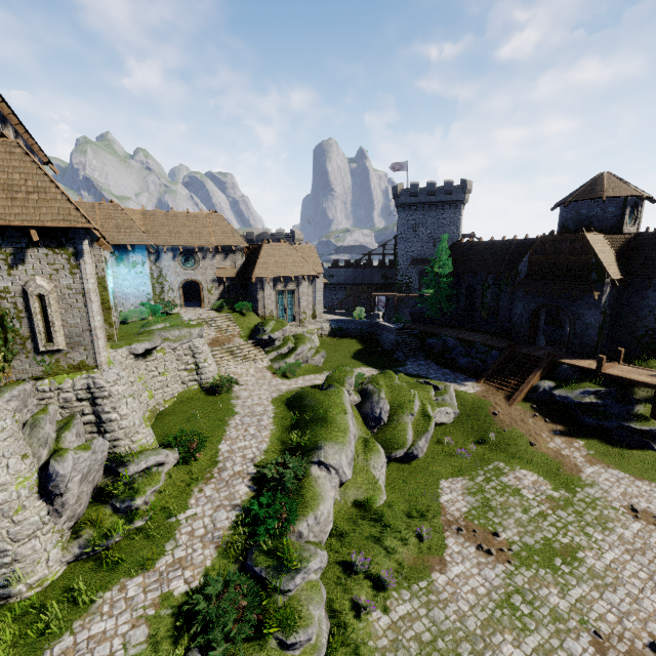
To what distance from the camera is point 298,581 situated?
32.2 feet

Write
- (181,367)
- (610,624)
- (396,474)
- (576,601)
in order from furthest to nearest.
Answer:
1. (181,367)
2. (396,474)
3. (576,601)
4. (610,624)

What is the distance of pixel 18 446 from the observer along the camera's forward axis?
392 inches

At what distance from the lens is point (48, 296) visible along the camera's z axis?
12.2 meters

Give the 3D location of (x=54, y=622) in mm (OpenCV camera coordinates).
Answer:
(-7404, 7988, 8891)

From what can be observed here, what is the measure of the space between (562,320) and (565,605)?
94.0ft

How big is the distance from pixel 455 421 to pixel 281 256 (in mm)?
22148

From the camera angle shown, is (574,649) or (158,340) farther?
(158,340)

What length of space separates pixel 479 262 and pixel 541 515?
25487 mm

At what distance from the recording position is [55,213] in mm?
11883

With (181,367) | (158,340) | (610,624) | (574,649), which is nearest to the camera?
(574,649)

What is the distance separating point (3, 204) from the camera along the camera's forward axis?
443 inches

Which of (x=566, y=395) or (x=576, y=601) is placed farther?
(x=566, y=395)

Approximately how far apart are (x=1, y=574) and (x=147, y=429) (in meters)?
5.76

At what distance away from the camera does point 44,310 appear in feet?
40.2

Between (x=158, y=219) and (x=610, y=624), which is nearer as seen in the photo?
(x=610, y=624)

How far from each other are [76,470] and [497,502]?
17.6 meters

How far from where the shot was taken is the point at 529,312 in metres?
27.5

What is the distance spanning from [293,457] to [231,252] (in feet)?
79.3

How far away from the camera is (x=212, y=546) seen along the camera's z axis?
11.2m

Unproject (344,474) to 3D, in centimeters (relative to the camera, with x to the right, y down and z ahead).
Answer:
(76, 653, 1466)

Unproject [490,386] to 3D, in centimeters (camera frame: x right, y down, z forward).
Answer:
(1220, 442, 2462)

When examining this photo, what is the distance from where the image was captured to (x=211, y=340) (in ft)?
89.6
